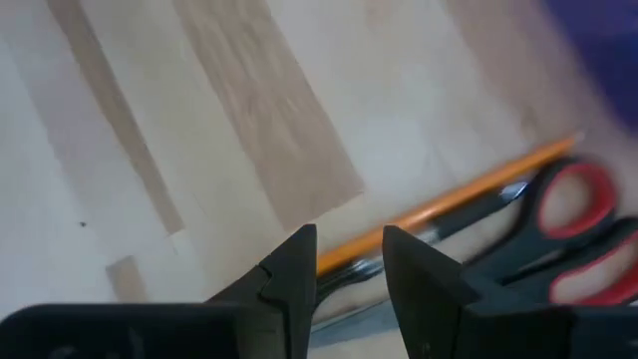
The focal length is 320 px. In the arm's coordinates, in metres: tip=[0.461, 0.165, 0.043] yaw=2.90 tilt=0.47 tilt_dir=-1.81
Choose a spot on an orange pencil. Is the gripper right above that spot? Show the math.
Orange pencil: pixel (450, 203)
Spot straight below the gripper: (343, 230)
Error right in the image ≈ 0.053 m
Error up in the image ≈ 0.013 m
Image right, in the arm's axes = (cos(yaw), sin(yaw)) = (cos(2.90), sin(2.90)) = (-0.971, 0.239)
Image up, in the arm's axes = (-sin(yaw), cos(yaw)) = (-0.239, -0.971)
Move = error right · image right + error up · image up = 0.053 · (-0.971, 0.239) + 0.013 · (-0.239, -0.971) = (-0.055, 0.000) m
Goal = tip + move = (0.461, 0.165) + (-0.055, 0.000) = (0.406, 0.165) m
Distance to move = √((-0.055)² + 0.000²) = 0.055 m
Lined up (within 0.02 m)? 0.055 ≥ 0.02, so no
